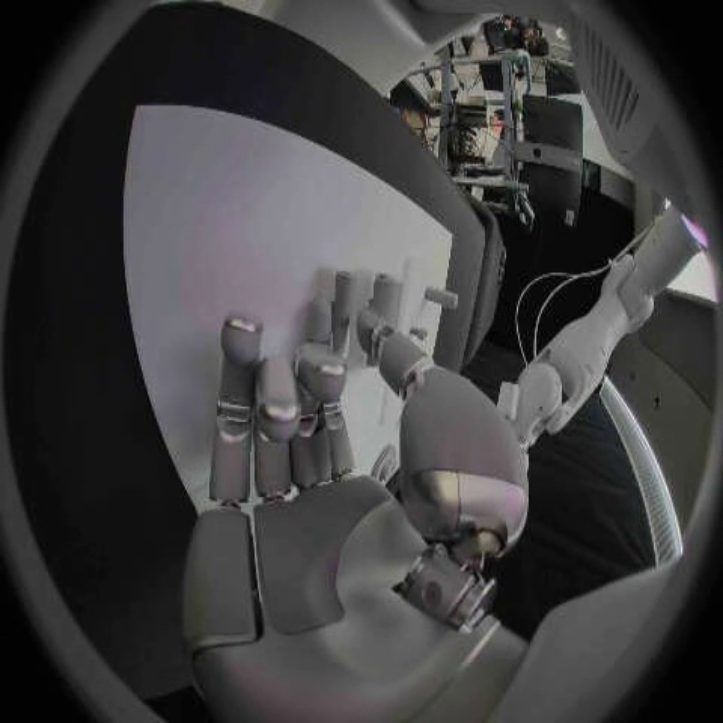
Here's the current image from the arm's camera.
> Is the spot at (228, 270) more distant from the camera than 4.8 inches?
No
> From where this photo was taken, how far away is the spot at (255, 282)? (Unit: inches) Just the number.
3.8
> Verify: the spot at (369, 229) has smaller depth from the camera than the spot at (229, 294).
No
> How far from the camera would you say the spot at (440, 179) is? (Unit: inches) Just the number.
8.5
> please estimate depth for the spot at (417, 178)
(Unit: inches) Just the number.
7.0
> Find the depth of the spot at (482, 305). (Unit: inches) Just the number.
31.6
